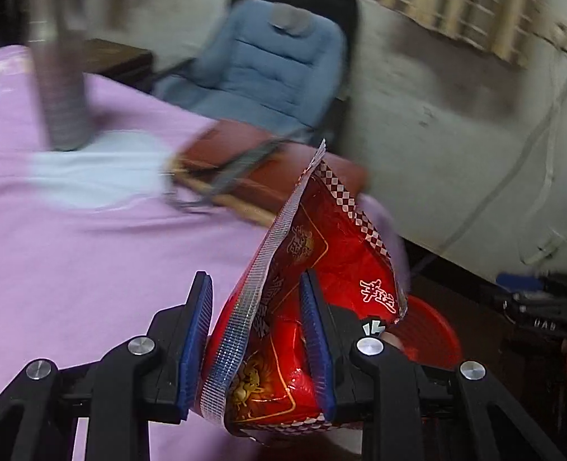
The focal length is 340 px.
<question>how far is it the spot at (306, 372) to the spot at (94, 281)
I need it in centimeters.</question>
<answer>20.1 cm</answer>
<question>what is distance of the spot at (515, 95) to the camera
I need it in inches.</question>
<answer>30.1 in</answer>
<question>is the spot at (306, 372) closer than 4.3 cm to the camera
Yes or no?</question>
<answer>No</answer>
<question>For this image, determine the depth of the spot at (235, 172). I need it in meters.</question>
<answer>0.270 m</answer>
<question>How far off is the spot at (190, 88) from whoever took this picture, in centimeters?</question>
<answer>101.0 cm</answer>
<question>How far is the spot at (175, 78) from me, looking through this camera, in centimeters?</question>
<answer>97.4 cm</answer>
